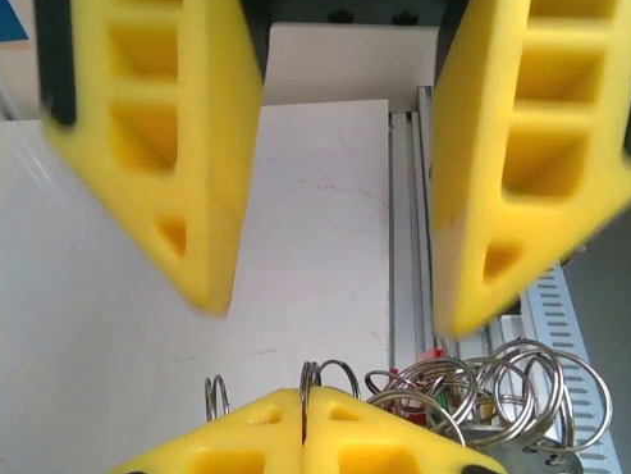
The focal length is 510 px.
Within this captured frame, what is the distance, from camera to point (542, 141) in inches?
2.75

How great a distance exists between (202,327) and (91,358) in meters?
0.119

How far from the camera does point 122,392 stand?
484 millimetres

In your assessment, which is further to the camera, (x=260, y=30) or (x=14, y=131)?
(x=14, y=131)

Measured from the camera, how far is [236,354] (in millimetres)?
499

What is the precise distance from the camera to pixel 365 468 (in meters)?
0.074

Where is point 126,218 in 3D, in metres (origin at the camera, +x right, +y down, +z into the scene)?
(-0.029, -0.003, 0.076)

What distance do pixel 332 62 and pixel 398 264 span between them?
0.363 metres

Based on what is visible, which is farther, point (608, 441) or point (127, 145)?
point (608, 441)

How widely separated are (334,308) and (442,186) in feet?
1.435

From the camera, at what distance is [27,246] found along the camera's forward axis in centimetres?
63.6

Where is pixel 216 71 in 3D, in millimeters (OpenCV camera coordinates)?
(-15, -26, 77)

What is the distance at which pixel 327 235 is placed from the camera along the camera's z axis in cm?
59.1

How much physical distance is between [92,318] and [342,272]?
280 millimetres

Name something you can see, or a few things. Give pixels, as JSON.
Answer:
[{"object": "keyring", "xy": [325, 370]}]

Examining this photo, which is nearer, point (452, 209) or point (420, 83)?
point (452, 209)

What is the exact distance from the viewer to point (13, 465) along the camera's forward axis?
1.465 ft

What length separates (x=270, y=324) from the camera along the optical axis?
0.518 m
